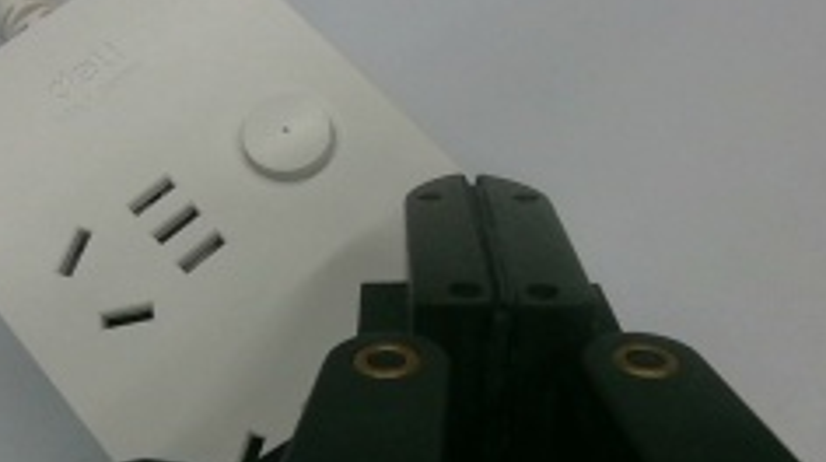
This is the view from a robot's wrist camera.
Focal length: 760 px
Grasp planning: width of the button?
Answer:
I'd put it at 1.4 cm.
